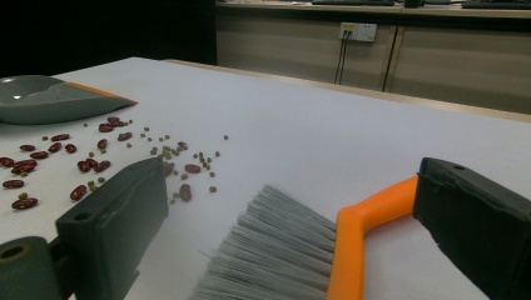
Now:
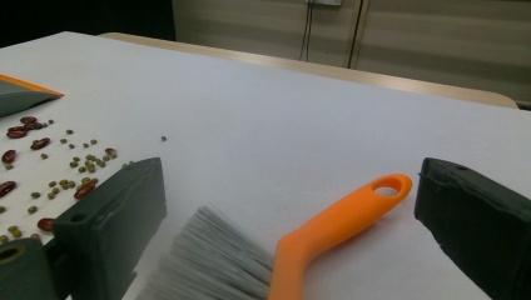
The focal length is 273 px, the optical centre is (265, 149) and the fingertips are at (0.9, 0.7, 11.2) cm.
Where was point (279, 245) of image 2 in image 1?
[340, 214]
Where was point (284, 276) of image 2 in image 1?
[348, 237]
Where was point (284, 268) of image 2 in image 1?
[347, 230]
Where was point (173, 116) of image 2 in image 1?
[231, 122]
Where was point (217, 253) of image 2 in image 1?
[286, 215]
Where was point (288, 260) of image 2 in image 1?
[350, 225]
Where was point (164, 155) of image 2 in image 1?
[227, 150]
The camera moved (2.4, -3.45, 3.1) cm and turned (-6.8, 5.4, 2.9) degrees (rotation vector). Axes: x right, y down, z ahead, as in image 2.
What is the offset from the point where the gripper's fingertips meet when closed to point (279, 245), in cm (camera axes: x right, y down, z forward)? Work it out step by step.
Same point in image 1: (340, 214)
Lens distortion: small
With the camera's turn undone = (340, 214) rotated by (6.8, -5.4, -2.9) degrees = (314, 176)
Parallax in y = 176 - 245 = -69 px
Pixels from centre = 176 - 149 = 27 px
Depth = (focal length * move down - pixels from centre * move ahead) / parallax = (273 * (-3.45) - 27 * 3.1) / (-69) = (-941.85 - 83.7) / (-69) = -1025.55 / (-69) = 14.9 cm
Right of the camera = (x - centre x) * depth / focal length = (279 - 265) * 14.9 / 273 = 0.8 cm
Down from the camera = (y - centre y) * depth / focal length = (245 - 149) * 14.9 / 273 = 5.2 cm
From the fingertips = (right, down, depth) - fingertips = (0.8, 5.2, 14.9) - (0.9, 0.7, 11.2) = (-0.1, 4.5, 3.7) cm
Between the fingers? no
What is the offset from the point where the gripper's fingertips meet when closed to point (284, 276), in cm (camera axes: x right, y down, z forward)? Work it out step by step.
Same point in image 1: (348, 237)
Lens distortion: small
With the camera's turn undone = (348, 237) rotated by (6.8, -5.4, -2.9) degrees = (322, 197)
Parallax in y = 197 - 276 = -79 px
Pixels from centre = 197 - 149 = 48 px
Depth = (focal length * move down - pixels from centre * move ahead) / parallax = (273 * (-3.45) - 48 * 3.1) / (-79) = (-941.85 - 148.8) / (-79) = -1090.65 / (-79) = 13.8 cm
Right of the camera = (x - centre x) * depth / focal length = (284 - 265) * 13.8 / 273 = 1.0 cm
Down from the camera = (y - centre y) * depth / focal length = (276 - 149) * 13.8 / 273 = 6.4 cm
From the fingertips = (right, down, depth) - fingertips = (1.0, 6.4, 13.8) - (0.9, 0.7, 11.2) = (0.1, 5.7, 2.6) cm
Between the fingers? no
